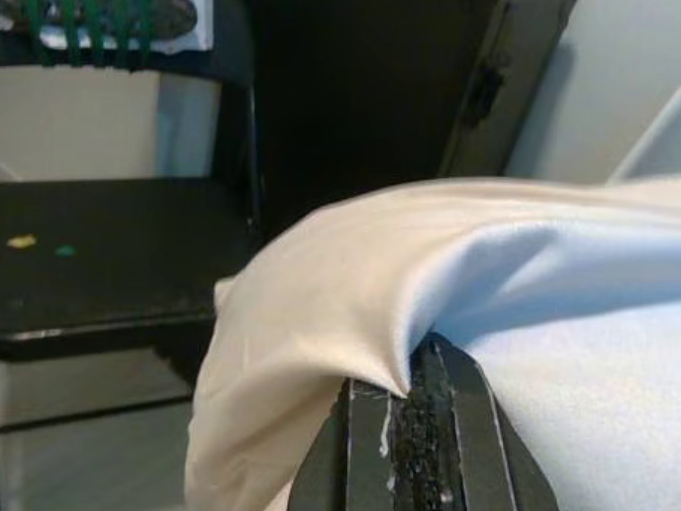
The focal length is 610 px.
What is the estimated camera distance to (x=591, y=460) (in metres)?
0.089

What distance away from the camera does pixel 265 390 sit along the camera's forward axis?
10.9 centimetres

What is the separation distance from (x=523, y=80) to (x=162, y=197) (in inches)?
23.61

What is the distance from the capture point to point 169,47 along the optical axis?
2.746ft

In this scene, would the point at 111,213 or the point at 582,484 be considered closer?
the point at 582,484

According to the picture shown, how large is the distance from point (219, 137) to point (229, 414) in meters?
0.988

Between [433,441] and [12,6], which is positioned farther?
[12,6]

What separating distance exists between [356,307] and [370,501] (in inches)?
1.42

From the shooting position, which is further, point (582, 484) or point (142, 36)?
point (142, 36)

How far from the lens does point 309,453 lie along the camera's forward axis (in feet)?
0.254

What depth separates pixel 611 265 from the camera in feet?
0.357

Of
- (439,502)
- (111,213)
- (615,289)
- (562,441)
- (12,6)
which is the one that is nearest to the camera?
(439,502)

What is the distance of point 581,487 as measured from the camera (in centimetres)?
8.7

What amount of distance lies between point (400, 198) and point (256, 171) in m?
0.803

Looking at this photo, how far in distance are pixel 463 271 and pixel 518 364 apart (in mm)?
18

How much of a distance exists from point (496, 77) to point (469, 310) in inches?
32.63

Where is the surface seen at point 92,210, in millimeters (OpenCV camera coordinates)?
(-364, -65, 886)

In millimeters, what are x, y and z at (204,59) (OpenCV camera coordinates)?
(-195, -281, 873)

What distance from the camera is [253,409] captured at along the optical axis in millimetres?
116

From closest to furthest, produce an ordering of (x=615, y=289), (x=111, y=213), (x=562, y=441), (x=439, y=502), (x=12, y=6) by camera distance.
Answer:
(x=439, y=502) → (x=562, y=441) → (x=615, y=289) → (x=12, y=6) → (x=111, y=213)

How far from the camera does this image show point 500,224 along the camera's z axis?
0.339 feet

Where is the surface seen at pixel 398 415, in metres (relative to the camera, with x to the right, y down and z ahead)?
(0.008, 0.021, 0.082)

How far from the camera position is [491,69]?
84.6cm
